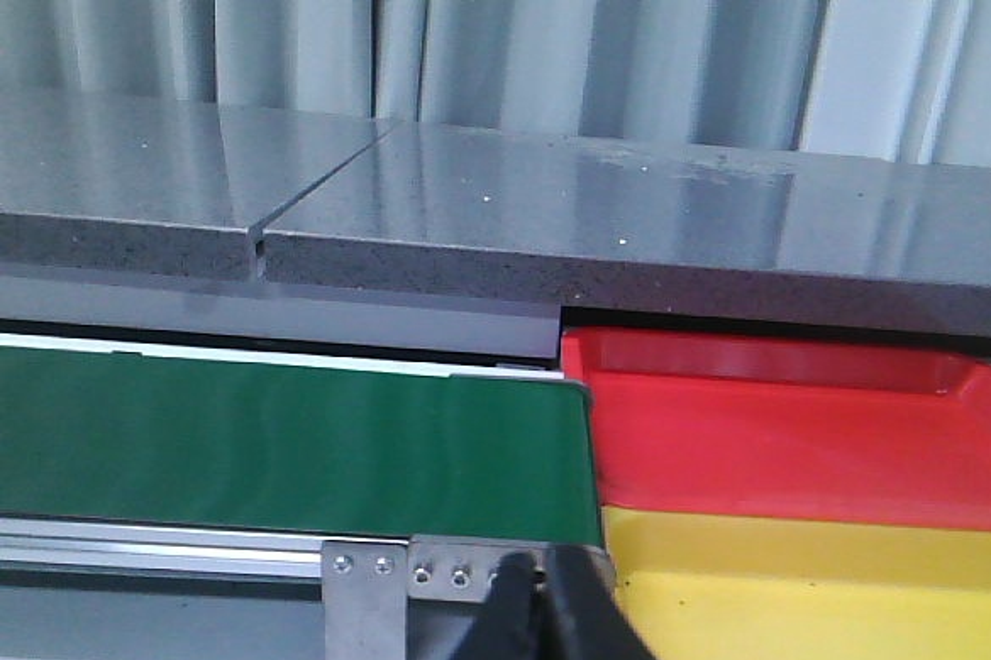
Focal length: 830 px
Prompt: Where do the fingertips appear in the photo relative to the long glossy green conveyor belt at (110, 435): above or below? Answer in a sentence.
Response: The fingertips appear below the long glossy green conveyor belt at (110, 435) in the photo.

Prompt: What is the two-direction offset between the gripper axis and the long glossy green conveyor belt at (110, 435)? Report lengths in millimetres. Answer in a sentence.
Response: Aligning the claw with the long glossy green conveyor belt at (110, 435) in the gripper's frame takes 195 mm left and 81 mm down.

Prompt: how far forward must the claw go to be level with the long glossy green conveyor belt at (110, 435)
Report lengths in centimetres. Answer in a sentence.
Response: Along where the gripper points, the separation between its tips and the long glossy green conveyor belt at (110, 435) is 24.4 cm.

